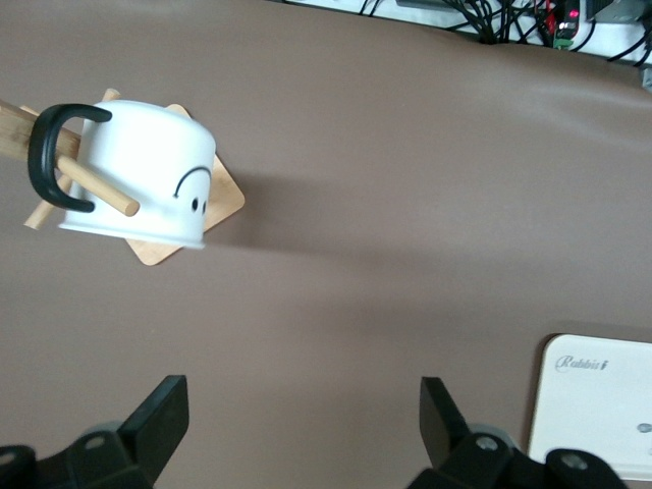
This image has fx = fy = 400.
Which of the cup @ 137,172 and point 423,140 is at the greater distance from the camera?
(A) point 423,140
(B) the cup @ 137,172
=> (A) point 423,140
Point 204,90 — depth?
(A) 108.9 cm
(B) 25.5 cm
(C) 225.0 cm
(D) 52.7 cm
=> (D) 52.7 cm
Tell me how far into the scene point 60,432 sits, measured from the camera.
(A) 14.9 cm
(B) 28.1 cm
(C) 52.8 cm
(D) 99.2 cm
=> (C) 52.8 cm
